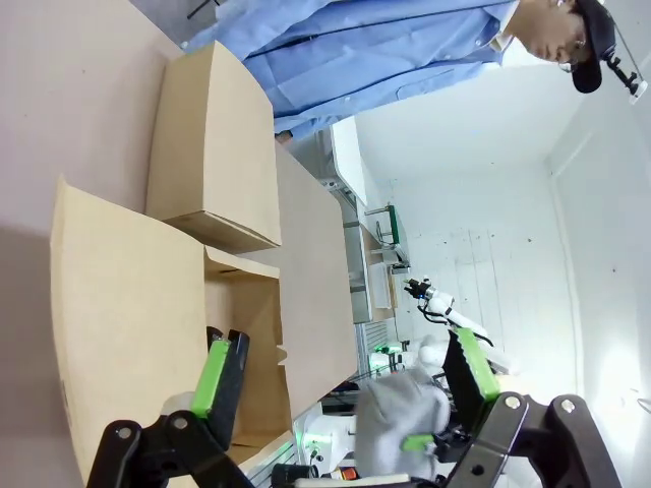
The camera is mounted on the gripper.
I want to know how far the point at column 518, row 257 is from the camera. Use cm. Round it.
Estimated at 323 centimeters.
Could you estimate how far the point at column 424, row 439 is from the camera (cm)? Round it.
Roughly 41 centimeters.
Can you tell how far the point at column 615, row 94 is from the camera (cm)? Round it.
Roughly 206 centimeters from the viewpoint.
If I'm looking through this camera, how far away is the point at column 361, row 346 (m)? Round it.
The depth is 2.00 meters.
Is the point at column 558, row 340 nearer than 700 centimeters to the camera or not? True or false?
true
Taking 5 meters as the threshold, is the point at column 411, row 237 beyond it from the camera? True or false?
false
